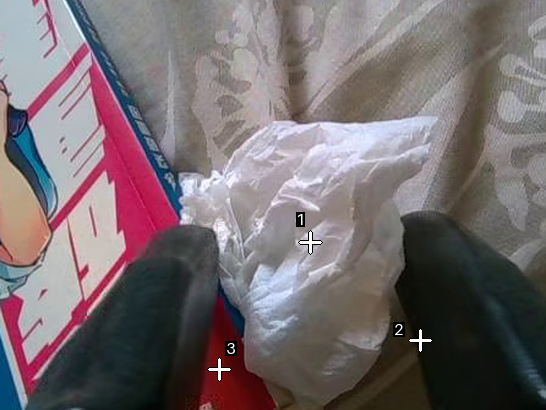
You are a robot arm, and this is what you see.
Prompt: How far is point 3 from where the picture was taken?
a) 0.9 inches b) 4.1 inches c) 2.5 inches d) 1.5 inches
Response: b

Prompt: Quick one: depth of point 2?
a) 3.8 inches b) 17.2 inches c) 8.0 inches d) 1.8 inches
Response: a

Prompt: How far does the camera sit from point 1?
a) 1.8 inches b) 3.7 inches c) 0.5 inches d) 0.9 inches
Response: b

